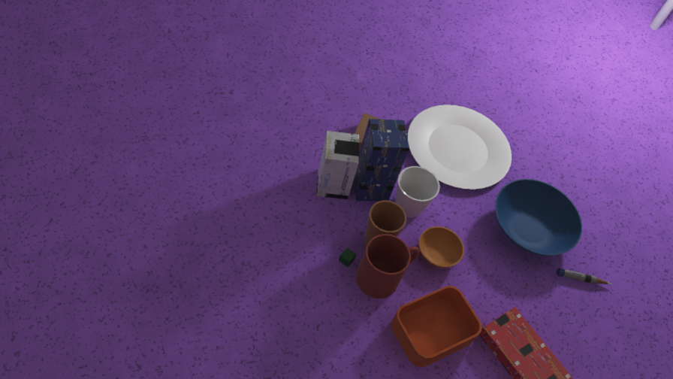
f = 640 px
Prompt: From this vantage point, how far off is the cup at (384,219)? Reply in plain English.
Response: The cup at (384,219) is at a depth of 128cm.

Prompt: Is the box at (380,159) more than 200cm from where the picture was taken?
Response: no

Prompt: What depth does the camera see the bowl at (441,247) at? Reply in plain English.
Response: The bowl at (441,247) has a depth from the camera of 132cm.

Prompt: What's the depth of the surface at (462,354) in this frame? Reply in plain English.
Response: The distance between the lens and the surface at (462,354) is 120cm.

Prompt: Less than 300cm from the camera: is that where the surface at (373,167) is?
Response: yes

